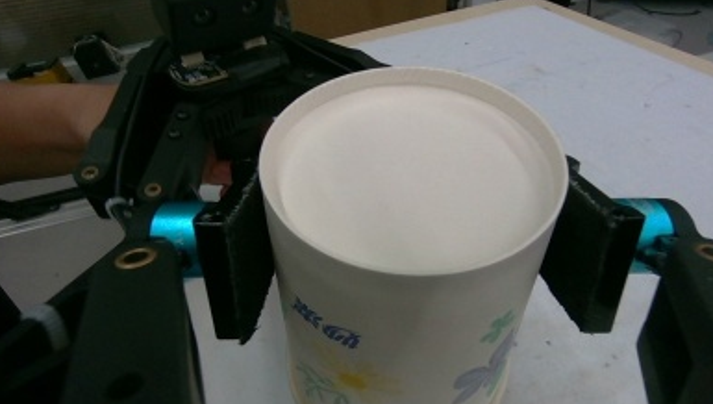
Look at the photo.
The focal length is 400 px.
Prompt: Which of these is closer to the viewer: the surface at (136, 152) or the surface at (493, 247)? Reply in plain English.
Response: In the comparison between the surface at (136, 152) and the surface at (493, 247), the closer to the camera is the surface at (493, 247).

Prompt: Which of these is closer to the viewer: the surface at (689, 243) or the surface at (617, 165)? Reply in plain English.
Response: In the comparison between the surface at (689, 243) and the surface at (617, 165), the closer to the camera is the surface at (689, 243).

Prompt: Which of these is closer to the viewer: the surface at (80, 178) or the surface at (449, 210)? Reply in plain English.
Response: In the comparison between the surface at (80, 178) and the surface at (449, 210), the closer to the camera is the surface at (449, 210).

Prompt: Is the camera more than 0.38 meters away from the surface at (195, 58)?
Response: No

Prompt: Measure how far the surface at (80, 178) and the surface at (136, 152) are from each other. Reply in plain English.
Response: The segment joining the surface at (80, 178) and the surface at (136, 152) has a length of 0.019 meters.

Prompt: distance the surface at (449, 210) and the surface at (493, 247)
Reply in plain English.
Response: The distance from the surface at (449, 210) to the surface at (493, 247) is 0.011 meters.

